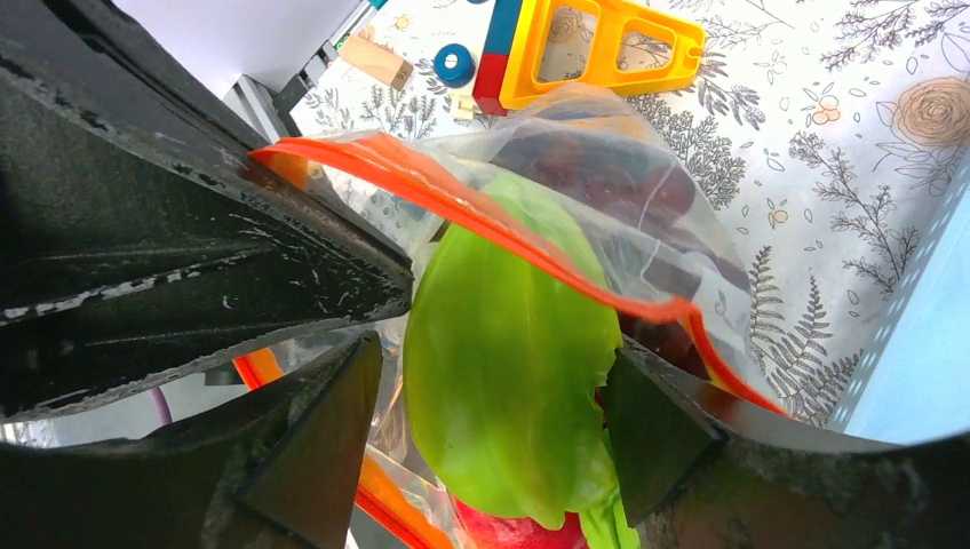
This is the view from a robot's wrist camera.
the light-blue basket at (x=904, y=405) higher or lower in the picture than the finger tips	Lower.
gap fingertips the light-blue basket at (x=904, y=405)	17.4 centimeters.
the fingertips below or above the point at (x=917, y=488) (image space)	Above.
